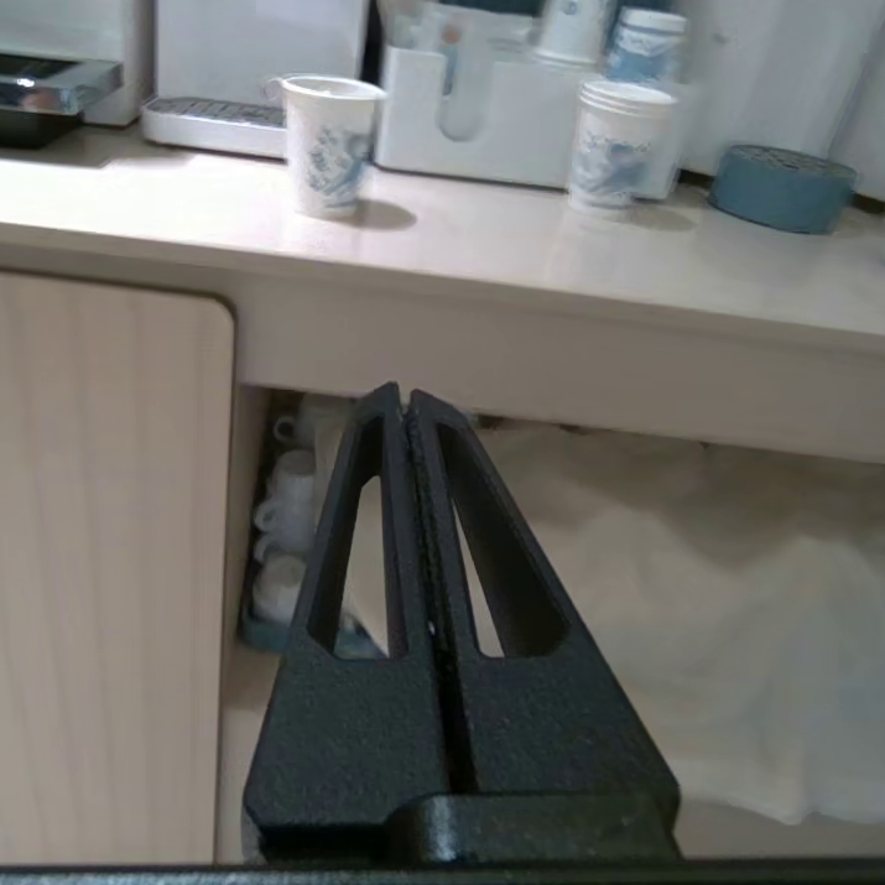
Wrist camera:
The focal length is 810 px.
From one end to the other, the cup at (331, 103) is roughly 109mm.
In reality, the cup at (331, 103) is 62mm wide.
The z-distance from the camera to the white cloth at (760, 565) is 810mm.
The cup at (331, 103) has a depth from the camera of 562mm.
